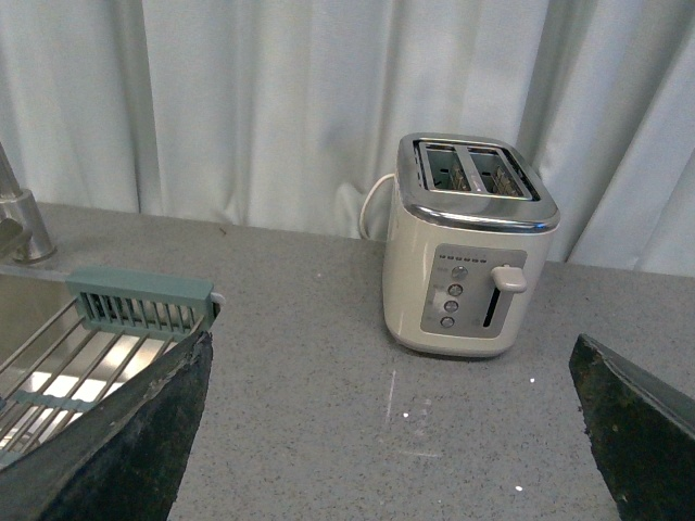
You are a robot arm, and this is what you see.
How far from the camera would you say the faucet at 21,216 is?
The faucet at 21,216 sits 54.4 cm from the camera.
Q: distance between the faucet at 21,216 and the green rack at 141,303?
Between the faucet at 21,216 and the green rack at 141,303, the distance is 19.1 cm.
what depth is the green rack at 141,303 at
The green rack at 141,303 sits 53.9 cm from the camera.
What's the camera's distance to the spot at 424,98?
The z-distance from the camera to the spot at 424,98 is 56.6 cm.
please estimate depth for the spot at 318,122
From the lens, the spot at 318,122 is about 58.7 cm away.
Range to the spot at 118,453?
Judging by eye, the spot at 118,453 is 6.6 cm from the camera.
